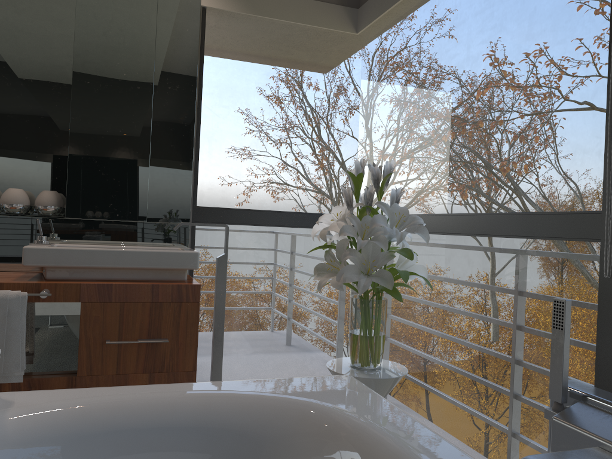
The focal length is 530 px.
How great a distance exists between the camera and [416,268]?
1.96 meters

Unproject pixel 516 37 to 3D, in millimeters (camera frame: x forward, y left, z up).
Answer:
(3953, -1567, 1389)

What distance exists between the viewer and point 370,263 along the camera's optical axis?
1913 millimetres

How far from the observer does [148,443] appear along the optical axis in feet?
4.54

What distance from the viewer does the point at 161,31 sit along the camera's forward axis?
283 cm

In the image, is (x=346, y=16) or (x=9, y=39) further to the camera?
(x=346, y=16)

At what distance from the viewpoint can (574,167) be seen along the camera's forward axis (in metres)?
3.39

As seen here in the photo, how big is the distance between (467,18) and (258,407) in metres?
3.93

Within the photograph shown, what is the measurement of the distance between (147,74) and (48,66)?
0.55 m

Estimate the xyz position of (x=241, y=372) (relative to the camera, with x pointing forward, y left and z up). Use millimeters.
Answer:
(7613, 932, -2132)

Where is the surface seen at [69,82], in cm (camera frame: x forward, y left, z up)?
(288, 128, 77)

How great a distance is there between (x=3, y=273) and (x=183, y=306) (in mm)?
889

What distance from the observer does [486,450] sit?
5167 cm

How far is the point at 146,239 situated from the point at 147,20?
3.78 feet

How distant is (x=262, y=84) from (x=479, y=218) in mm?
4108

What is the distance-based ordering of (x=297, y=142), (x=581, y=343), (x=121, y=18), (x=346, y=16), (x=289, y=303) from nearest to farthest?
(x=121, y=18)
(x=346, y=16)
(x=581, y=343)
(x=297, y=142)
(x=289, y=303)

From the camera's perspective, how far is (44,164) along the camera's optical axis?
284 cm

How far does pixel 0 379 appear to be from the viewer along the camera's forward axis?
2.10 meters

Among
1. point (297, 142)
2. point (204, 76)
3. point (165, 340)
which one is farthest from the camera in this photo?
point (297, 142)

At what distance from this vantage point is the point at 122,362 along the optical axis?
2.33 metres

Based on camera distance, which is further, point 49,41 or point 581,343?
point 581,343

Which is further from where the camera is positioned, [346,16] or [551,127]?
[551,127]

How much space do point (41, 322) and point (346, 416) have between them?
1522mm
